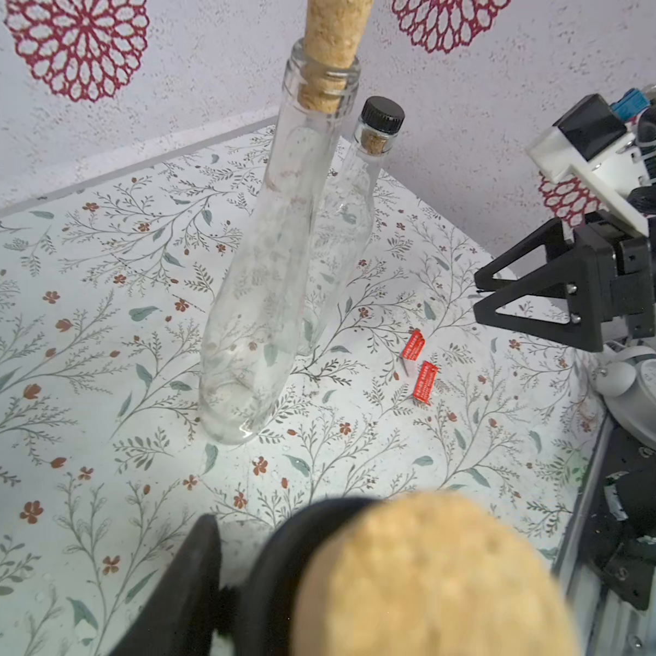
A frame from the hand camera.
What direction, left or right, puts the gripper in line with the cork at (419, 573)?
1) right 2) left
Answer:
1)
